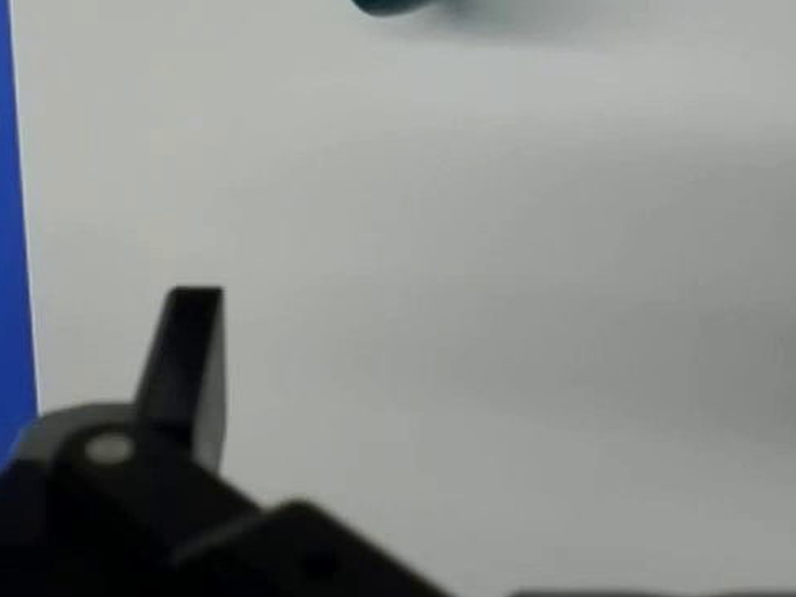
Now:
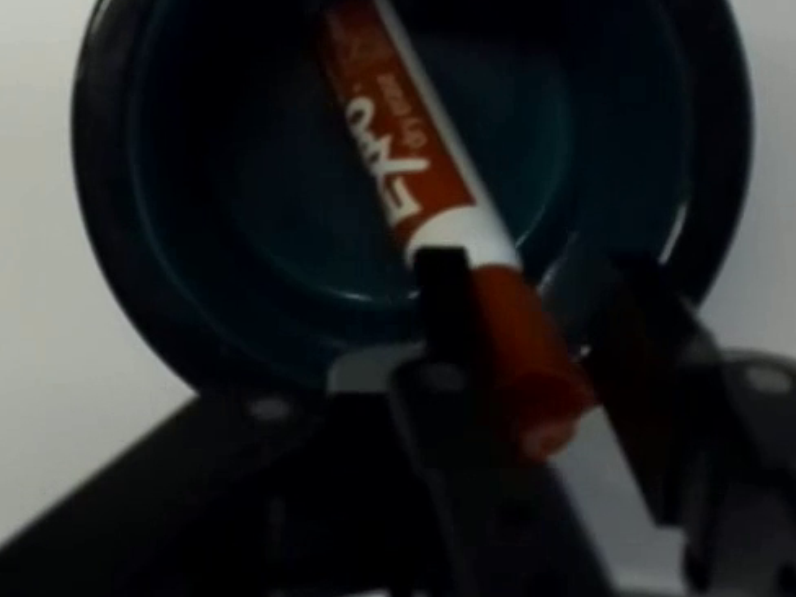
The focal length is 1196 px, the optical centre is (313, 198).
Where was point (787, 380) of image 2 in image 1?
on the gripper
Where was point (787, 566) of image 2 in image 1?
on the gripper
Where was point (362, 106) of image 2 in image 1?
out of view
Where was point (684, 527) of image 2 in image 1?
on the gripper
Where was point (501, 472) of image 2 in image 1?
on the gripper
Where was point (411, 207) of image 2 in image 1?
out of view
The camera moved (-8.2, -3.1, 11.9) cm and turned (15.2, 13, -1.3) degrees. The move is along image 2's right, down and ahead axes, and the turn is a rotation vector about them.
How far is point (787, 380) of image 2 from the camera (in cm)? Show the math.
Same point in image 1: it moves with the camera, so can't triangulate
Depth ≈ 12.8 cm
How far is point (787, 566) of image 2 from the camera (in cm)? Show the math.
Same point in image 1: it moves with the camera, so can't triangulate
Depth ≈ 10.0 cm
